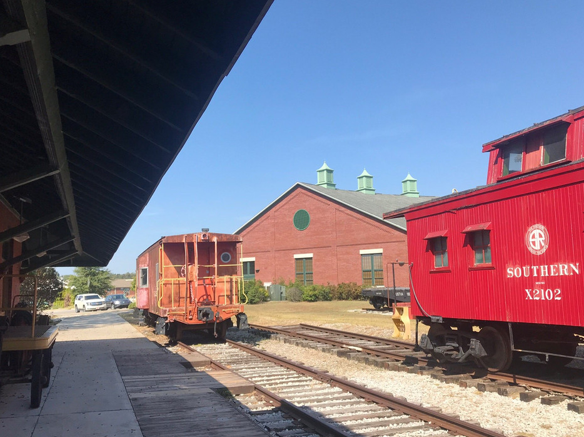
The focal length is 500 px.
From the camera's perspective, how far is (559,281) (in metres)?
8.12

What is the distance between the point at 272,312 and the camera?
29.5 meters

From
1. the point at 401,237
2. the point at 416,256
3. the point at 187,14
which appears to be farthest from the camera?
the point at 401,237

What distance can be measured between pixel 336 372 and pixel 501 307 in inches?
145

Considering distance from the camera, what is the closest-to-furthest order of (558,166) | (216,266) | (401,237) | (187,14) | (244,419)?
(187,14)
(244,419)
(558,166)
(216,266)
(401,237)

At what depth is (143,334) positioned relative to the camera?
20.2 meters

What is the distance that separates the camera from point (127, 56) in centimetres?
421

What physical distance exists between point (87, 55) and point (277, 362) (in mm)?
9034

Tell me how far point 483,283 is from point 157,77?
7.67 metres

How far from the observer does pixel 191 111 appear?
15.9 feet

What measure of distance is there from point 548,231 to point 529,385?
273 centimetres

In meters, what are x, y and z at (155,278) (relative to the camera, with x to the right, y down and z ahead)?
(-4.68, 2.05, 17.14)

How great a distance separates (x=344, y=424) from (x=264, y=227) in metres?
36.9

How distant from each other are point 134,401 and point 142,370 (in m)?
3.09

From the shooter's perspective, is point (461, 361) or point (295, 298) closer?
point (461, 361)

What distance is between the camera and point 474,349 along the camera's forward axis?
31.8 feet

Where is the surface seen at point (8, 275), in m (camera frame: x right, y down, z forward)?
(-4.13, 0.83, 7.28)

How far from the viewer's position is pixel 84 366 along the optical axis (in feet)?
37.2

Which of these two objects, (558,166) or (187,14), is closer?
(187,14)

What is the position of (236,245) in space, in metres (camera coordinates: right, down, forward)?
(-1.84, 0.89, 16.68)

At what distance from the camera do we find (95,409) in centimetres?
726

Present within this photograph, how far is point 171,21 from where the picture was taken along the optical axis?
149 inches

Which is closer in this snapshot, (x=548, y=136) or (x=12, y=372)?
(x=12, y=372)
